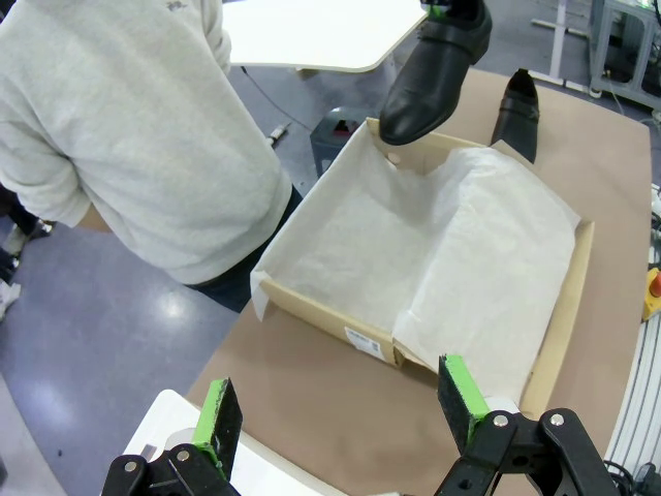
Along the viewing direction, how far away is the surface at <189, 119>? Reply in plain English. The depth is 509 millimeters.
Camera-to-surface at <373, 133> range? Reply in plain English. Approximately 625 millimeters.
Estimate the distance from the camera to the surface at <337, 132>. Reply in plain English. About 1514 millimeters from the camera.
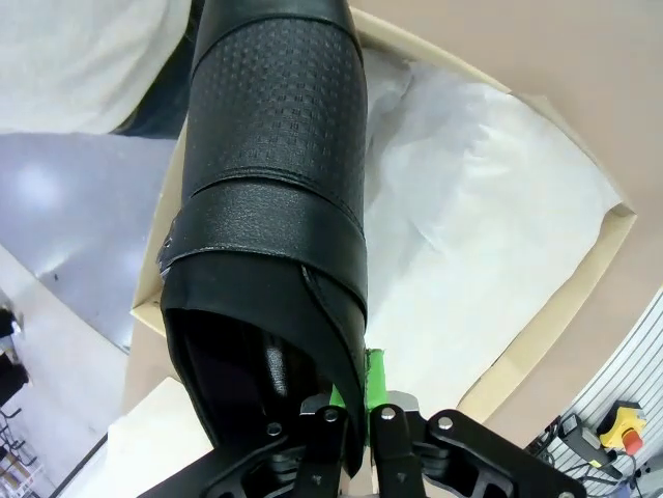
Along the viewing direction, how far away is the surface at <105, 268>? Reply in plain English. The depth is 1674 millimeters.
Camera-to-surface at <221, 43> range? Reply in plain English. Approximately 115 millimeters.
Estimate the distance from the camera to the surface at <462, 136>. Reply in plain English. About 236 millimeters from the camera.
